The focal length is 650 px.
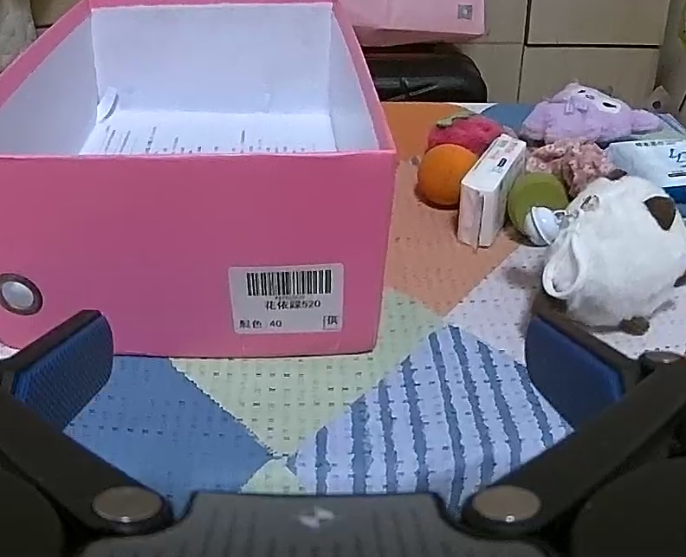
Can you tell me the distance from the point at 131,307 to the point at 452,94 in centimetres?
82.6

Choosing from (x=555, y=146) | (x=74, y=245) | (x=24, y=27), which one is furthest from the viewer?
(x=24, y=27)

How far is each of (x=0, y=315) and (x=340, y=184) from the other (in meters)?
0.178

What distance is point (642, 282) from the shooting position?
0.296m

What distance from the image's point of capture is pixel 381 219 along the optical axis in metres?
0.263

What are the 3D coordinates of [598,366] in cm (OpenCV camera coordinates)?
(4.5, 1.7, 10.9)

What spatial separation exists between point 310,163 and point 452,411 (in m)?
0.127

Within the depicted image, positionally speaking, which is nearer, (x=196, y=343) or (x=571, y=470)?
(x=571, y=470)

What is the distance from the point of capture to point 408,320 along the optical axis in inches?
13.14

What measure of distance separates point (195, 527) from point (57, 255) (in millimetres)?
231

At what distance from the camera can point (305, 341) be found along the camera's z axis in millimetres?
301

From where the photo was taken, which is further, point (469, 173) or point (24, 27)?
point (24, 27)

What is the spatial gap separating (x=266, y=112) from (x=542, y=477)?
48.2cm

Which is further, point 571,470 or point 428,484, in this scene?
point 428,484

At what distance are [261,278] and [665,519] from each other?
8.98 inches

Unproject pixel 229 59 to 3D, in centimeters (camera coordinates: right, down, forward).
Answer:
(-9.0, -17.3, 48.8)

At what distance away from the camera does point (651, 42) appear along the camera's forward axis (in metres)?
1.216

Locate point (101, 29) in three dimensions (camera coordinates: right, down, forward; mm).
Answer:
(-194, -194, 463)

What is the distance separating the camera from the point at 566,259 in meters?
0.306

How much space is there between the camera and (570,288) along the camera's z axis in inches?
11.84

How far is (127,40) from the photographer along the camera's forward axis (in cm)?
47.1

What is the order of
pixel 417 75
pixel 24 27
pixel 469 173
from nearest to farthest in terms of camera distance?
pixel 469 173 < pixel 417 75 < pixel 24 27

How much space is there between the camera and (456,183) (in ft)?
1.324
